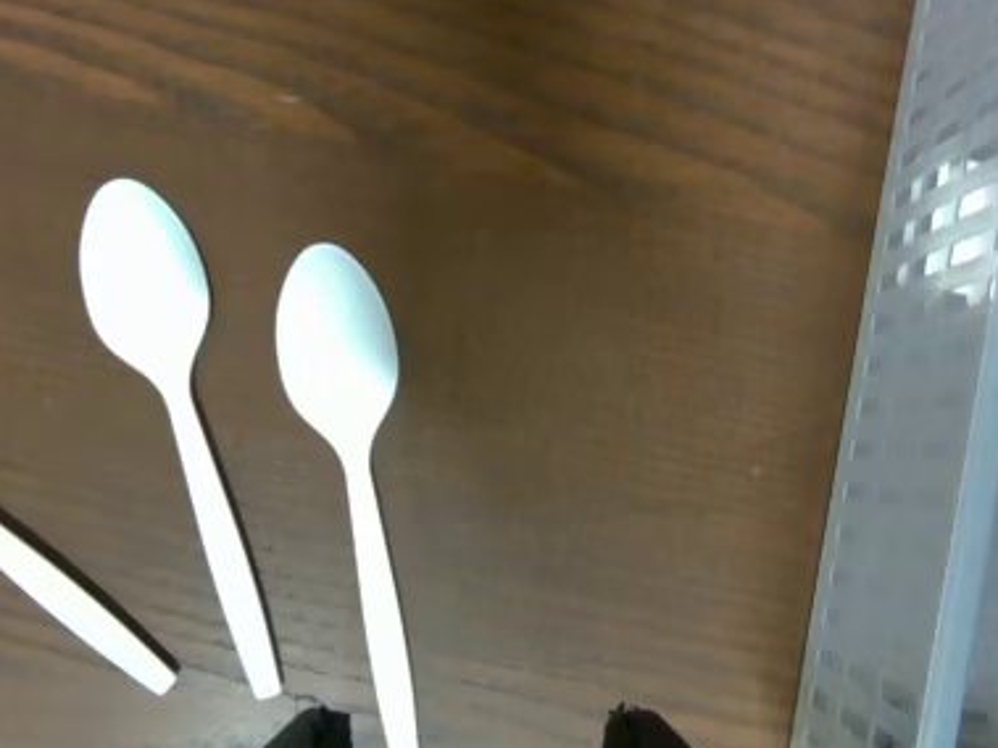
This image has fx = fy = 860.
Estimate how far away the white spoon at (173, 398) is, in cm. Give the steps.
True size ≈ 15.5 cm
Edges: (119, 179), (237, 652)
Size in pixels = √((237 - 119)² + (652 - 179)²) = 487 px
Depth = focal length × true size / size in pixels = 860 × 15.5 / 487 = 27.4 cm
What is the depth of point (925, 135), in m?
0.27
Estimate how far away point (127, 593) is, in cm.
27.0
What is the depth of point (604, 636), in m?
0.28
